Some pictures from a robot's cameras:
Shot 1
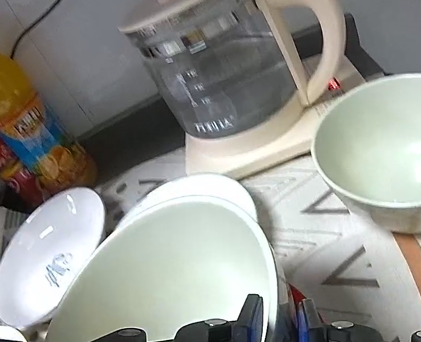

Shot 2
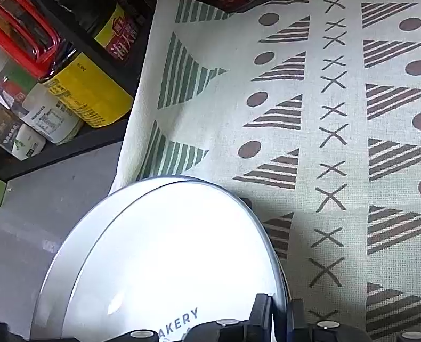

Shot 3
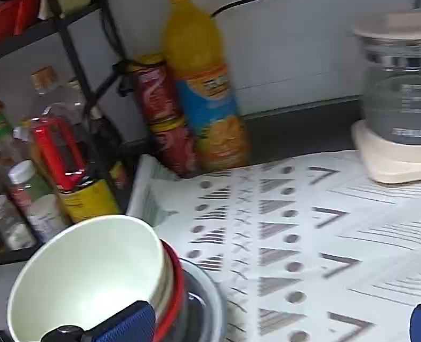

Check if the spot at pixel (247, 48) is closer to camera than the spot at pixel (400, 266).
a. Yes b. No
b.
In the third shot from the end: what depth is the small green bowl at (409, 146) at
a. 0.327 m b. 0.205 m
a.
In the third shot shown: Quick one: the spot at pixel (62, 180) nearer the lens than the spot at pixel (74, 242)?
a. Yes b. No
b.
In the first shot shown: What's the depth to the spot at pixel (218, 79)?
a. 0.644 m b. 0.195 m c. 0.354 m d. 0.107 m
c.
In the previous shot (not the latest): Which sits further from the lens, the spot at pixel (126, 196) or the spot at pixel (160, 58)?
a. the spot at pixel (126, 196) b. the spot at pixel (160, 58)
b.
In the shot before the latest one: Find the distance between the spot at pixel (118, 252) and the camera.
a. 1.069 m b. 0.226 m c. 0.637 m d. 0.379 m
b.
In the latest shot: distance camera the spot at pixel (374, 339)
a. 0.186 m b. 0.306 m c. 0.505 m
b.
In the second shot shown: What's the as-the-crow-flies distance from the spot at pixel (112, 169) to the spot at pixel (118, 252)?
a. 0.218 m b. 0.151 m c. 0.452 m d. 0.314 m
b.
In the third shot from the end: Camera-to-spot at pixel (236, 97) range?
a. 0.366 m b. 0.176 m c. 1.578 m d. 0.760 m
a.
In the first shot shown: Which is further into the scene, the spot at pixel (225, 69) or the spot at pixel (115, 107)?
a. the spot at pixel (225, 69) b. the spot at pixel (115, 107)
b.
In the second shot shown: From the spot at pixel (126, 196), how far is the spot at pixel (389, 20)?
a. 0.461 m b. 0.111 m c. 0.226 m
c.
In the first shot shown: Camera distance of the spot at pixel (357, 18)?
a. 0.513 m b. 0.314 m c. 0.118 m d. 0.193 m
a.
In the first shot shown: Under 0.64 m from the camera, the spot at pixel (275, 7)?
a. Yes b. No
a.
